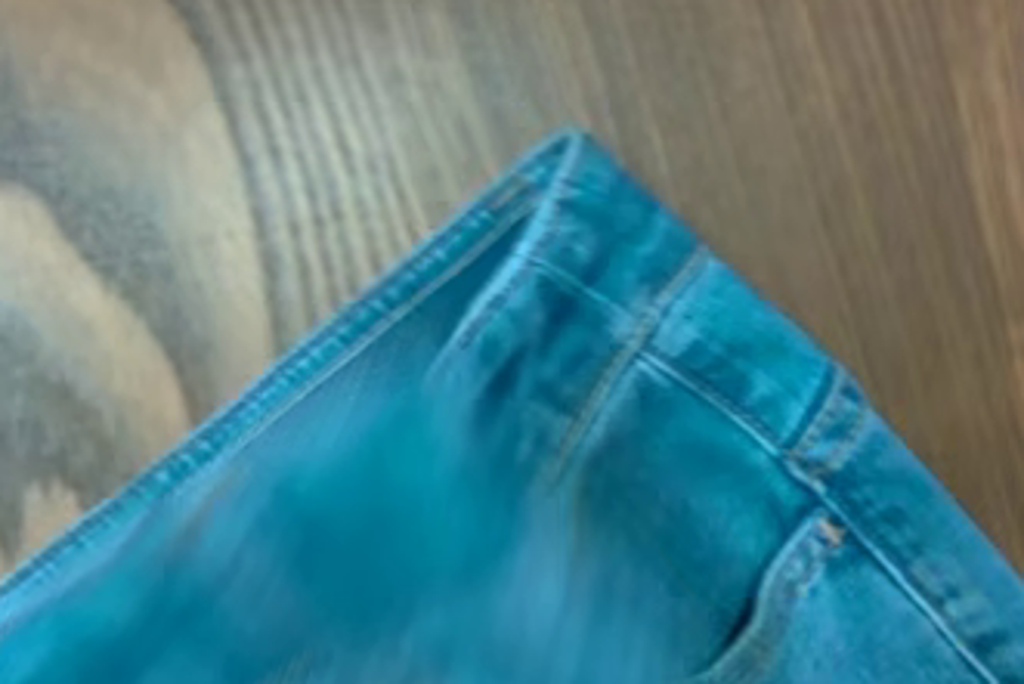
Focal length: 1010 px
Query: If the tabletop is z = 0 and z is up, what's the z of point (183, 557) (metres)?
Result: 0.00 meters.
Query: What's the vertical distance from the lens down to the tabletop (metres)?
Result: 0.23 meters.
